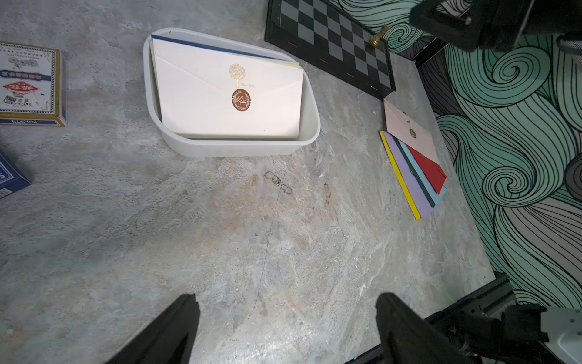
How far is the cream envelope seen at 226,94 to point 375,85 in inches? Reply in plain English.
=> About 16.0 inches.
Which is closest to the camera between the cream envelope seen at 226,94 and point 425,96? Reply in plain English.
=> It looks like the cream envelope seen at 226,94 is nearer.
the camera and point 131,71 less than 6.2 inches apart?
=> nope
